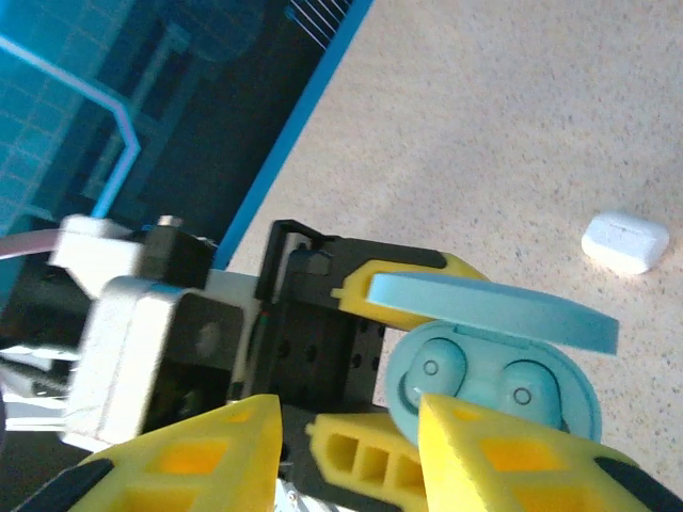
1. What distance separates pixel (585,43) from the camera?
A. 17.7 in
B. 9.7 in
A. 17.7 in
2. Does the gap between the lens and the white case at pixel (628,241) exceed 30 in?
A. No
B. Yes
A. No
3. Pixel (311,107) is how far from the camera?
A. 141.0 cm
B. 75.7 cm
B. 75.7 cm
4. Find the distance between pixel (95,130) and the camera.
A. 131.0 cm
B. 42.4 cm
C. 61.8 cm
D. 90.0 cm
C. 61.8 cm
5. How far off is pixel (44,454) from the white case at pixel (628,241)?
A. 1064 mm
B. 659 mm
A. 1064 mm
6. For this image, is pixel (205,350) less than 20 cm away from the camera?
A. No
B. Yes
B. Yes
